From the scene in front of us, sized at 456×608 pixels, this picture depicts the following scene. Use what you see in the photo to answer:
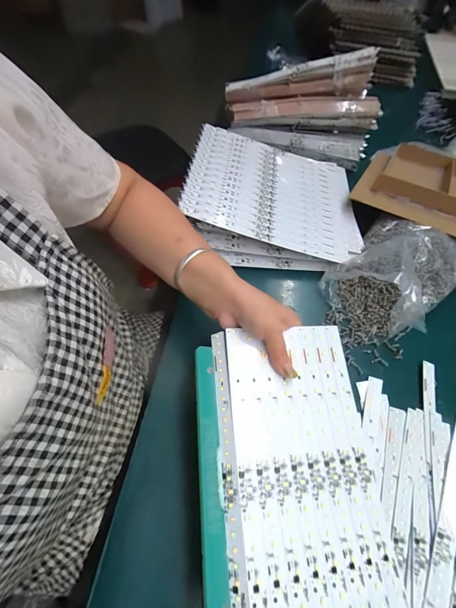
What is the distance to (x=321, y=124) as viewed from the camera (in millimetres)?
558

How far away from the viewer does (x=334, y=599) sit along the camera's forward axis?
22.4 centimetres

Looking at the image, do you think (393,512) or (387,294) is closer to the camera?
(393,512)

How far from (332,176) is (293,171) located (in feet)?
0.330

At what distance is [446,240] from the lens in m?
0.425

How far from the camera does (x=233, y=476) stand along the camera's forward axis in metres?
0.254

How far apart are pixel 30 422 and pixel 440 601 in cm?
38.8

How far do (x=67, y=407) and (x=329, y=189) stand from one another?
54.5cm

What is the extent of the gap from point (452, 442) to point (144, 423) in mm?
382

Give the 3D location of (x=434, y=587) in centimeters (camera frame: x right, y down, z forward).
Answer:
(19.8, 27.0, 26.3)

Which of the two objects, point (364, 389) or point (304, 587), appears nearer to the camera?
point (304, 587)

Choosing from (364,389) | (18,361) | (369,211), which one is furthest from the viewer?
(369,211)

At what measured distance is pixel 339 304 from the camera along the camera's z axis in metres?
0.430

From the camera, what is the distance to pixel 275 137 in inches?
23.04

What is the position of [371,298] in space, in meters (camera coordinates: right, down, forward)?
(0.228, -0.009, 0.434)

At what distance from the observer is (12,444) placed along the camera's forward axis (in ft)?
0.551

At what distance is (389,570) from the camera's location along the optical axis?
24.0 centimetres

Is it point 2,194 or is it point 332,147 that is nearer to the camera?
point 2,194

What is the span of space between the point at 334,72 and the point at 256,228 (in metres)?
0.363

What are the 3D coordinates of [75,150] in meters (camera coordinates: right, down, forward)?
(-0.142, -0.144, 0.262)

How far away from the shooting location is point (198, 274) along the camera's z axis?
0.318 metres

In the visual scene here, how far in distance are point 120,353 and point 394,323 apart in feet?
1.247

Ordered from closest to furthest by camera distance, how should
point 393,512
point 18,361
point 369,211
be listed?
point 18,361
point 393,512
point 369,211
